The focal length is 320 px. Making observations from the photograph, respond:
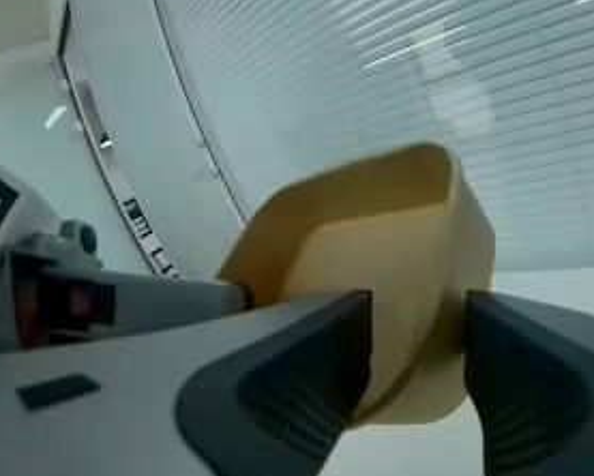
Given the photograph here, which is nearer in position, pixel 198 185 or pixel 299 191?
pixel 299 191

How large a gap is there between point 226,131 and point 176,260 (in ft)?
3.869

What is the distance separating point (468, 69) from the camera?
38.1 centimetres

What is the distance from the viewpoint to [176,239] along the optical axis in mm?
1702

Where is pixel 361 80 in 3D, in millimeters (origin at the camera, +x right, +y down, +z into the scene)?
(101, -276, 525)

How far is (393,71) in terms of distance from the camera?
471mm

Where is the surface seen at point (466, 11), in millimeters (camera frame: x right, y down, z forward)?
(218, -313, 332)

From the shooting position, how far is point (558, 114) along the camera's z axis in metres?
0.322

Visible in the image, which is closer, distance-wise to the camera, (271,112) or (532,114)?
(532,114)

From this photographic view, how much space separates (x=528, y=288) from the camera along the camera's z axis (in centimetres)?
44.7

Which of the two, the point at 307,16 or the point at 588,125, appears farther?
the point at 307,16

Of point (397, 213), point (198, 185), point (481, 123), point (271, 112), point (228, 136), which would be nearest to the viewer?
point (397, 213)

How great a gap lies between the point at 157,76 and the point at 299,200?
1.085 m

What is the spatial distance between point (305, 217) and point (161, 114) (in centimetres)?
113.4

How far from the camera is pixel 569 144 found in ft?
1.096

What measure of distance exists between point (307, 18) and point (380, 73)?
189 mm

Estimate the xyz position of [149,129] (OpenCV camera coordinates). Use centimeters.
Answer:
(-60.3, -38.8, 128.7)

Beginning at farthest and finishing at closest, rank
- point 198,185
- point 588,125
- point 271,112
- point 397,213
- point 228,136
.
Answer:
1. point 198,185
2. point 228,136
3. point 271,112
4. point 588,125
5. point 397,213

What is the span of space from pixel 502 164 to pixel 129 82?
1377 mm

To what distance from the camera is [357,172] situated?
15.7 cm

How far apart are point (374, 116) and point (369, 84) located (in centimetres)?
6.1

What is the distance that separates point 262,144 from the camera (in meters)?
0.828

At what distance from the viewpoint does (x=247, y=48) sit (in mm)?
685
